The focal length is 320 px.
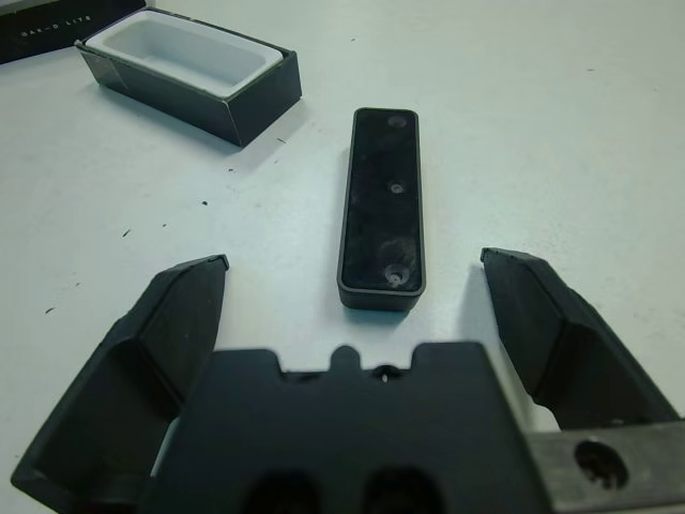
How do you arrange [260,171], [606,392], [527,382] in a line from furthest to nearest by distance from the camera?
[260,171], [527,382], [606,392]

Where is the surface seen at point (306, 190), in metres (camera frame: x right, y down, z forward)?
(-0.020, -0.036, 0.136)

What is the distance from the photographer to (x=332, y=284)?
11.5 centimetres

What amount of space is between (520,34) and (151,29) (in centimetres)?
22.3

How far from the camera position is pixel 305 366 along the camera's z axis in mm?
101

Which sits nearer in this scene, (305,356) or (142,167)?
(305,356)

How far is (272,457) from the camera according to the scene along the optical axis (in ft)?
0.148

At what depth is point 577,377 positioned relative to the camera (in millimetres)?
75

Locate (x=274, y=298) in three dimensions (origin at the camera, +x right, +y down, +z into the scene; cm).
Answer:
(-2.8, 0.8, 11.2)

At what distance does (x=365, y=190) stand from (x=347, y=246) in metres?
0.025

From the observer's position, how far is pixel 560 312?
2.97 inches

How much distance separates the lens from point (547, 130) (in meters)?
0.157

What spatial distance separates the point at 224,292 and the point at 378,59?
16.4 centimetres

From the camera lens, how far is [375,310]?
0.356 feet

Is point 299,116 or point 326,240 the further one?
point 299,116

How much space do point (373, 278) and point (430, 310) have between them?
2.6 centimetres

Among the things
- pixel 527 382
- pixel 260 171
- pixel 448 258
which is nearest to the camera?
pixel 527 382

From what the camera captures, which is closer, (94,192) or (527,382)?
(527,382)

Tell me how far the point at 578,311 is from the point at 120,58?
0.692 feet

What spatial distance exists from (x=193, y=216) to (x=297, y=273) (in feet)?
0.168

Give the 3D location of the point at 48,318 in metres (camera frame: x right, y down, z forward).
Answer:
(-0.104, 0.015, 0.106)

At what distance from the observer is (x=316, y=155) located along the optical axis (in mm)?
147

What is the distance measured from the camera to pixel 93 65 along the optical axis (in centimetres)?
16.0
